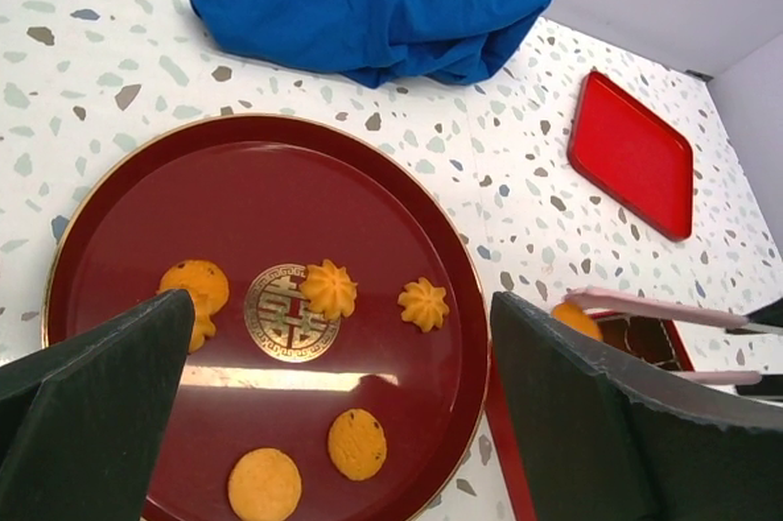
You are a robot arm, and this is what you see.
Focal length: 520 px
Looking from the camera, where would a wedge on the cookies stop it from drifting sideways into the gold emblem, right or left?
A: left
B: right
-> A
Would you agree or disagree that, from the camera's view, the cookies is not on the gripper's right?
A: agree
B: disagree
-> B
